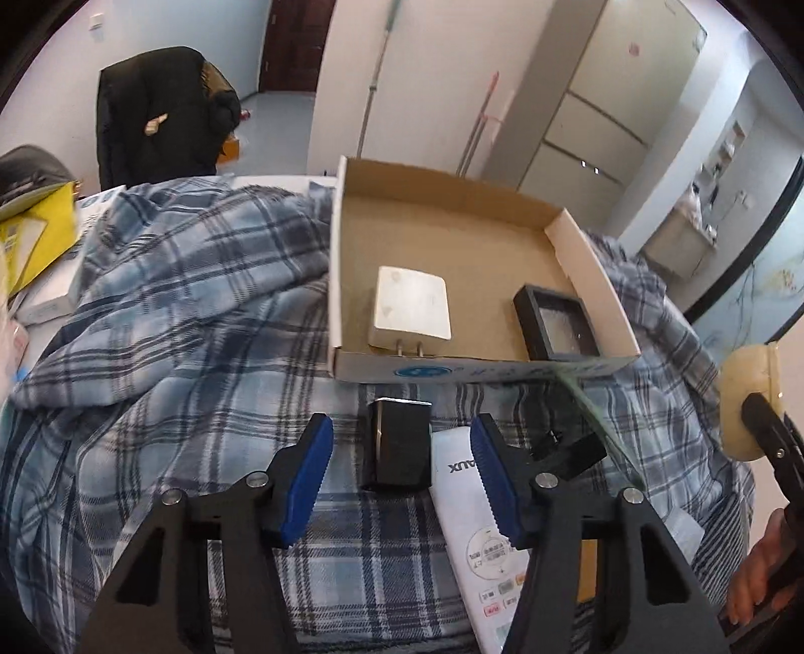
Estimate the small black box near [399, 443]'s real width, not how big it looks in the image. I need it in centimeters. 3.0 centimeters, roughly.
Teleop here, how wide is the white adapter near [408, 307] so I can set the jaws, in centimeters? About 4.7 centimeters across.
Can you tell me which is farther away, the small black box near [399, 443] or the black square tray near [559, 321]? The black square tray is more distant.
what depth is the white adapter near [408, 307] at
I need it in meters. It's about 0.183 meters away.
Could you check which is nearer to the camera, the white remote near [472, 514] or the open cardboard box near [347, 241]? the white remote
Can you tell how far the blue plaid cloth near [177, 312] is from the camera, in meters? The blue plaid cloth near [177, 312] sits about 0.148 meters away.
